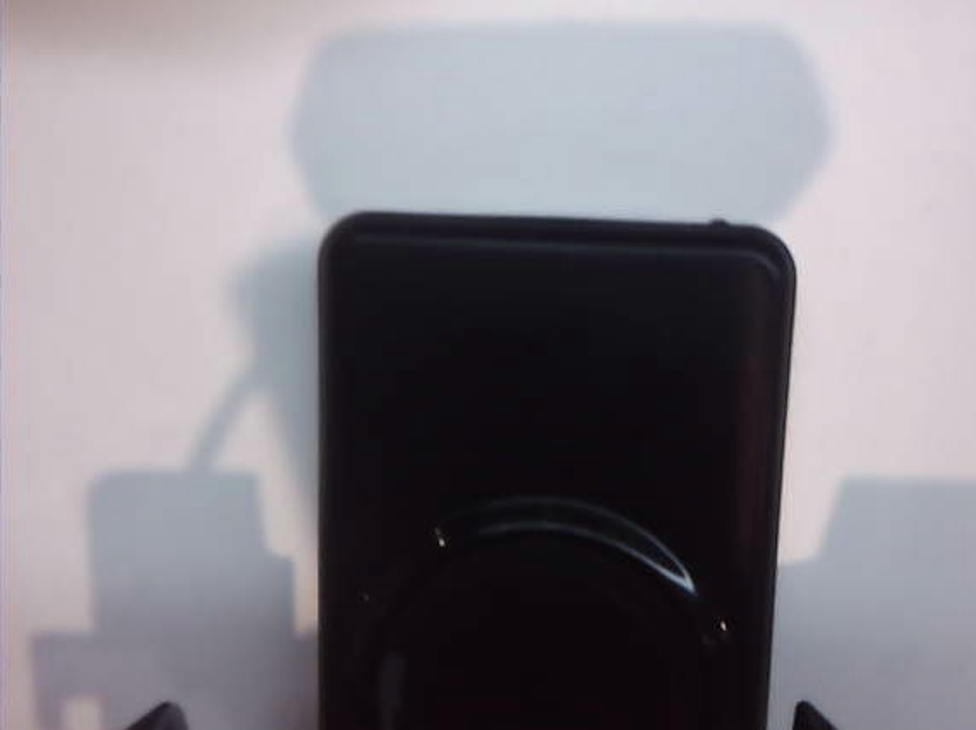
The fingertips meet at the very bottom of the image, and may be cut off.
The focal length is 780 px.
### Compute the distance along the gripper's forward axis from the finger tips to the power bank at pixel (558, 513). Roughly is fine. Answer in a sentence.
Projected onto the approach axis, the distance from the fingertips to the power bank at pixel (558, 513) comes to 3 cm.

